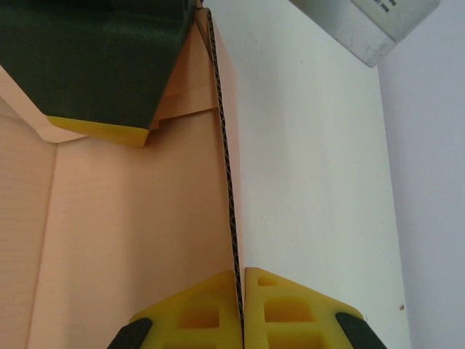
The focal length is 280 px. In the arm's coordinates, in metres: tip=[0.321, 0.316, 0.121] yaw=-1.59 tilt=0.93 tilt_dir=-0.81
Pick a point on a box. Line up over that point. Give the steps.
Box: pixel (112, 227)
Where the gripper would land: (192, 271)
Offset right in the picture ≈ -0.021 m
Offset up in the picture ≈ 0.017 m
Picture right, in the arm's axes = (cos(yaw), sin(yaw)) = (cos(-1.59), sin(-1.59)) = (-0.019, -1.000)
Picture up, in the arm's axes = (-sin(yaw), cos(yaw)) = (1.000, -0.019)
Move = offset right * picture right + offset up * picture up = -0.021 * (-0.019, -1.000) + 0.017 * (1.000, -0.019) = (0.017, 0.021) m
Target = tip + move = (0.321, 0.316) + (0.017, 0.021) = (0.338, 0.337) m
Length of the move = sqrt(0.017^2 + 0.021^2) = 0.027 m
Lined up already (within 0.02 m)? 0.027 >= 0.02, so no
